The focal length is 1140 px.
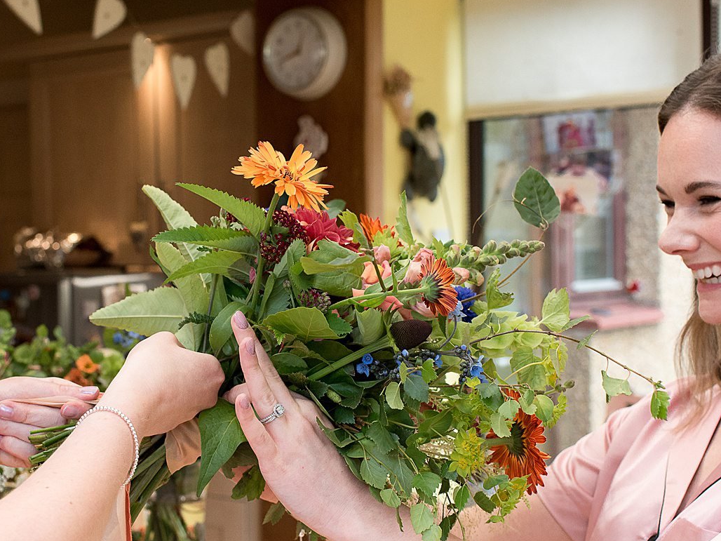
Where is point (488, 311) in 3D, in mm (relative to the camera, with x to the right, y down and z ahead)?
(130, 43, 1188)

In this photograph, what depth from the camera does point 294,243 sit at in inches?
45.6

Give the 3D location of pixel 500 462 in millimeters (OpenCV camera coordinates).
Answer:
(144, 199, 1200)

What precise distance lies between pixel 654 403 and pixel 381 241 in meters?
0.34

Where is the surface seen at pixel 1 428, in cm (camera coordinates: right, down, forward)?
(-41, 18, 127)

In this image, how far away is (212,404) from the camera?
48.6 inches

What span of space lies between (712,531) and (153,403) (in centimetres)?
67

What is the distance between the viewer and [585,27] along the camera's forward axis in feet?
13.5

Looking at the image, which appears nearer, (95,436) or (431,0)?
(95,436)

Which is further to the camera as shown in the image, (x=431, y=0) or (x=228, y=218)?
(x=431, y=0)

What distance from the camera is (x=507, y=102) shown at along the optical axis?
427 cm

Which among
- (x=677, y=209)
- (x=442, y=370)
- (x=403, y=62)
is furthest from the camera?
(x=403, y=62)

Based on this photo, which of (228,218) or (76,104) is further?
(76,104)

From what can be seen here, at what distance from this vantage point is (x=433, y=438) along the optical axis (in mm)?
1186

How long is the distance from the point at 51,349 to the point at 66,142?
10.6 ft

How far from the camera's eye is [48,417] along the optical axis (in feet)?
4.14

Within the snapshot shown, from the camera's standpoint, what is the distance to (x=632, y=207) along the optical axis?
13.5ft

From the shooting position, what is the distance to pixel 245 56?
4938mm

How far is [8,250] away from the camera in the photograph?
5.85 m

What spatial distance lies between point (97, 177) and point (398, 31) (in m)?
1.90

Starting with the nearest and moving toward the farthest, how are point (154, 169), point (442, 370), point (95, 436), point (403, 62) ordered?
point (95, 436) < point (442, 370) < point (403, 62) < point (154, 169)

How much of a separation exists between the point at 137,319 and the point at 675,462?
2.34ft

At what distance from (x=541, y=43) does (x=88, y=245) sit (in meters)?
2.09
